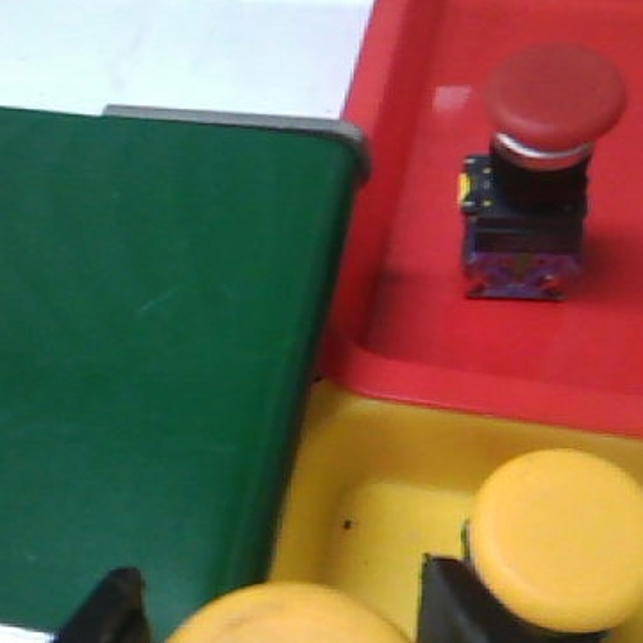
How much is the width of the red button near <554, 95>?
3.6 cm
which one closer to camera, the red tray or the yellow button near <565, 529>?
the yellow button
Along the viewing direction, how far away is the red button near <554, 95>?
23.9 cm
